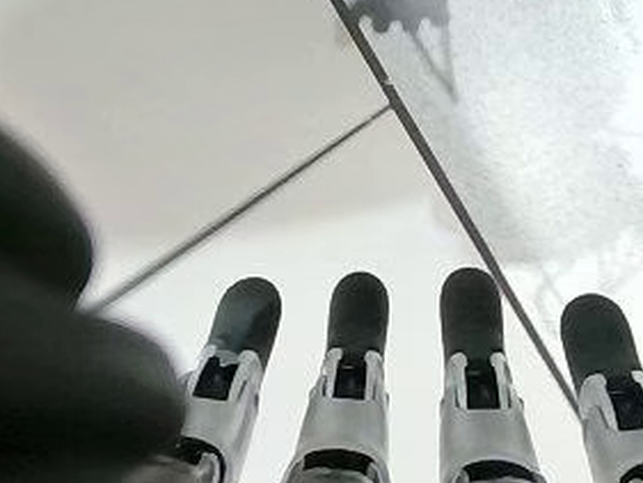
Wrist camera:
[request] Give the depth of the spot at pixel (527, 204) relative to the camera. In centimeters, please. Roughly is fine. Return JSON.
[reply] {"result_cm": 56}
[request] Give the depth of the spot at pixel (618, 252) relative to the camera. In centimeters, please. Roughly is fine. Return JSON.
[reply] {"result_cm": 55}
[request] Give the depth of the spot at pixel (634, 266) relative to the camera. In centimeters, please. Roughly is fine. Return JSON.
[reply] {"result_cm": 55}
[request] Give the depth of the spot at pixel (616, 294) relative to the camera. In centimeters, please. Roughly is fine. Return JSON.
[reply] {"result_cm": 56}
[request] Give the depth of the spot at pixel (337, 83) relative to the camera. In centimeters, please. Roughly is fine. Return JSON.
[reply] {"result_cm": 44}
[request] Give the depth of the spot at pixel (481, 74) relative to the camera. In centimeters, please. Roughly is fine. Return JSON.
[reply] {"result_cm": 54}
